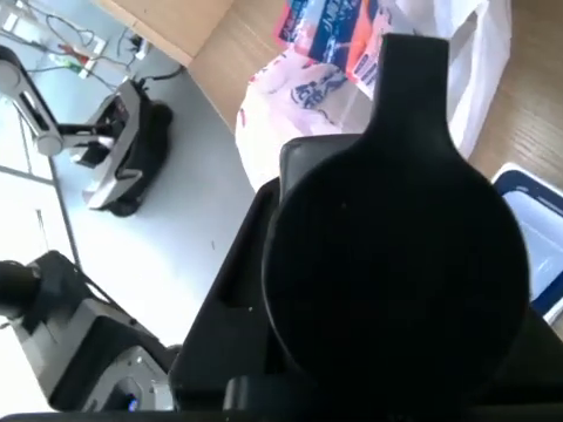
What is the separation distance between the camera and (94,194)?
6.638ft

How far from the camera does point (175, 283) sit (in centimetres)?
178.2

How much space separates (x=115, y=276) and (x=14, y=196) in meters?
1.29

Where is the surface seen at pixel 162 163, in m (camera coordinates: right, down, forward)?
(-0.620, -0.252, 2.064)

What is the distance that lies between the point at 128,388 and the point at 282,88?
424 mm

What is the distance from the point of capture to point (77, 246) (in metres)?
2.54

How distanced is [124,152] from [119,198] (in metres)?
0.27

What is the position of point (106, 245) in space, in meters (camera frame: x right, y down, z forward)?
(-1.006, 0.198, 2.292)

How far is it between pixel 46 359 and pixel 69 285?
111mm

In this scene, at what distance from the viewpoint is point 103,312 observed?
0.57 meters

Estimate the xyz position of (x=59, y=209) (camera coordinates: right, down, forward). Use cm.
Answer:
(-160.2, -1.5, 289.5)

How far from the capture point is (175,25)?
678mm

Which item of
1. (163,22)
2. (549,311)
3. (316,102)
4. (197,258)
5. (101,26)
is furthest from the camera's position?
(101,26)

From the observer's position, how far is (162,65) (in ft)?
7.62

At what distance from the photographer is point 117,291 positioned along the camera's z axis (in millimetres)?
2091

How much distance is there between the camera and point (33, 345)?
0.63 m

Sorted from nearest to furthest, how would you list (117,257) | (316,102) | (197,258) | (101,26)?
1. (316,102)
2. (197,258)
3. (117,257)
4. (101,26)

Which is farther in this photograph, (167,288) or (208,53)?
(167,288)

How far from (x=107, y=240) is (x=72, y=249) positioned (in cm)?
44.1

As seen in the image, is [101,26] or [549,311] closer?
[549,311]

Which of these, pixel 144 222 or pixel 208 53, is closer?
pixel 208 53

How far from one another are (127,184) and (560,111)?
197.5 cm

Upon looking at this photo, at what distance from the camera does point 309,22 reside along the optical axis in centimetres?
33.0
